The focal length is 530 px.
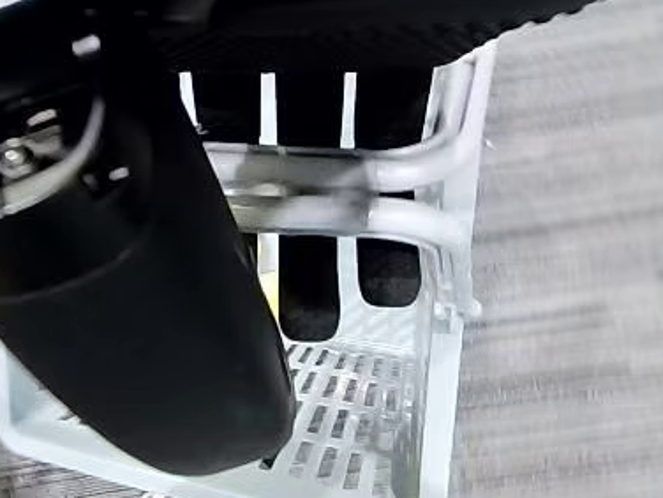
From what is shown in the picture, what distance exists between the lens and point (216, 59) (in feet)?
0.220

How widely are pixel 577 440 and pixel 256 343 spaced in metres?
0.637

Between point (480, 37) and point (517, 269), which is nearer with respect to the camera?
point (480, 37)

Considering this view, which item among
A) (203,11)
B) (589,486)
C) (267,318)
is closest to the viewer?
(203,11)

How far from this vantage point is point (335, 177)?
0.102 meters

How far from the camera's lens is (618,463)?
2.013 ft

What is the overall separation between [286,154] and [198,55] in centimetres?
3.6

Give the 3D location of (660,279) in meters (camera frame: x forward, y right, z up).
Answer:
(0.664, 0.378, -0.035)

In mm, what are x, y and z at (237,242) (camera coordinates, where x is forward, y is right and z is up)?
(73, -13, 1)

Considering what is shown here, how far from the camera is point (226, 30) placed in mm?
57

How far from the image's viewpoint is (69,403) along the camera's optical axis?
7.2 centimetres

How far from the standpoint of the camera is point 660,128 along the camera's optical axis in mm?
714

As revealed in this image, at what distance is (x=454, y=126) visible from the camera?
0.354 ft

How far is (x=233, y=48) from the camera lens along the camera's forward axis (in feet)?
0.208

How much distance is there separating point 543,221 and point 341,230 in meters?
0.631

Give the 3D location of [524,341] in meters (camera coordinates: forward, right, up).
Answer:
(0.643, 0.219, -0.106)

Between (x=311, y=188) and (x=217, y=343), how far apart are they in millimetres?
40

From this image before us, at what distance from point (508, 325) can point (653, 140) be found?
30.4cm

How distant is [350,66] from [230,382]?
49mm

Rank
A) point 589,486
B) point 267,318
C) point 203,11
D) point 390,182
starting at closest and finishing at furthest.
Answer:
point 203,11
point 267,318
point 390,182
point 589,486

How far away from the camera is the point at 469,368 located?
0.635m

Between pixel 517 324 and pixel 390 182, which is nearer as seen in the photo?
pixel 390 182

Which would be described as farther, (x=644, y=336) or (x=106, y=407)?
(x=644, y=336)
